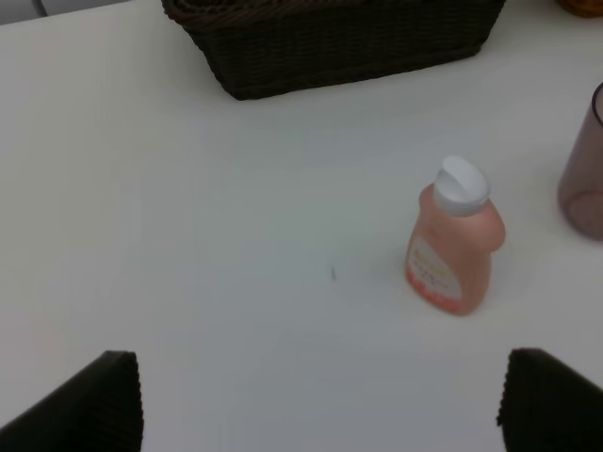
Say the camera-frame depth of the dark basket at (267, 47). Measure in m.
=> About 0.442 metres.
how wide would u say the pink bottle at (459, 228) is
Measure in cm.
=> About 4.8 centimetres.
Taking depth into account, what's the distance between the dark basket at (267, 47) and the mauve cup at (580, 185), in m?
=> About 0.246 metres.
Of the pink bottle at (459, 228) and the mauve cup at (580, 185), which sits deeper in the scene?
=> The mauve cup.
